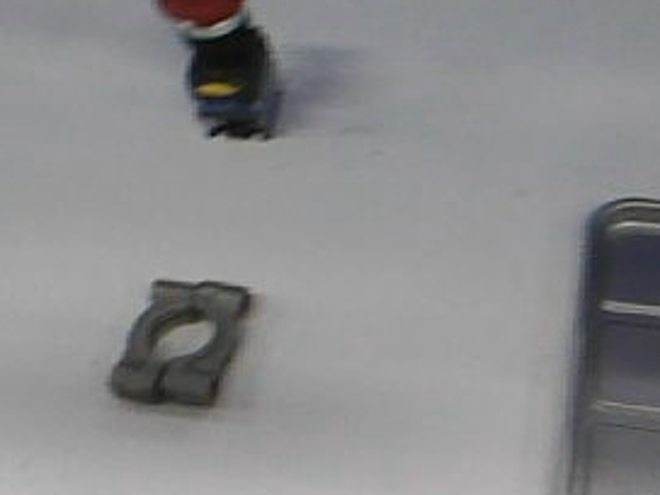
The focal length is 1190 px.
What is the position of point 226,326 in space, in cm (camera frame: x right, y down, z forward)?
(-3.9, 3.0, 45.9)

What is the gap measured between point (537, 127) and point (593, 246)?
0.240 feet

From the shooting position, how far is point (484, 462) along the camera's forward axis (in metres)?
0.417

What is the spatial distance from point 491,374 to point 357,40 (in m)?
0.193

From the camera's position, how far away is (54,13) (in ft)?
1.982

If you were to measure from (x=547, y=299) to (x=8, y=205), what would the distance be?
23.7 cm

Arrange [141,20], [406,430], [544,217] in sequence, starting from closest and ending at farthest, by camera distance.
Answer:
1. [406,430]
2. [544,217]
3. [141,20]

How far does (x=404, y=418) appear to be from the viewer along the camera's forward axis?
433 millimetres

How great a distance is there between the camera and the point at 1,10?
61.1 centimetres

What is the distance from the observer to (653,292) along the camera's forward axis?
0.445 metres

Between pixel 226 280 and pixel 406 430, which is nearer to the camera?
pixel 406 430

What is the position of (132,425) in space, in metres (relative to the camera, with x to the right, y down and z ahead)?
(-0.073, 0.067, 0.450)

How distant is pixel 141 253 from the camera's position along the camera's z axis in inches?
19.73

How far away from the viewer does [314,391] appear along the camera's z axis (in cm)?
44.6

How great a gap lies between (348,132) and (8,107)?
0.161 m

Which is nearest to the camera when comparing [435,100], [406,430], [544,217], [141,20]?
[406,430]

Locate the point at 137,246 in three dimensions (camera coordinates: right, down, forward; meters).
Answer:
(-0.080, 0.000, 0.503)

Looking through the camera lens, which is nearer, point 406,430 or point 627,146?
point 406,430

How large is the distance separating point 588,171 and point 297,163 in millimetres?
124

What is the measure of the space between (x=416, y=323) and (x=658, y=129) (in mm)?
137

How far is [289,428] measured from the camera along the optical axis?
0.439 meters

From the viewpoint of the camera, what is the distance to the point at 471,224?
0.483 meters

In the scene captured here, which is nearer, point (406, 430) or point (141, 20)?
point (406, 430)
